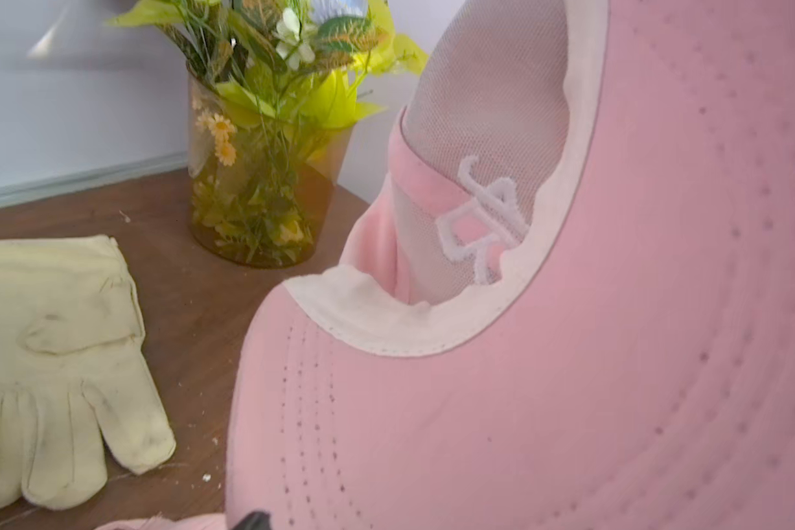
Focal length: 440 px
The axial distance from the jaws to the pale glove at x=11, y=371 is 6.9 inches.
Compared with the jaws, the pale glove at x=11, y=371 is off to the left.
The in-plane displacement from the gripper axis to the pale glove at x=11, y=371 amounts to 11.8 inches left and 3.9 inches down.
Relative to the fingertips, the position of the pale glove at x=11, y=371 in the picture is higher.
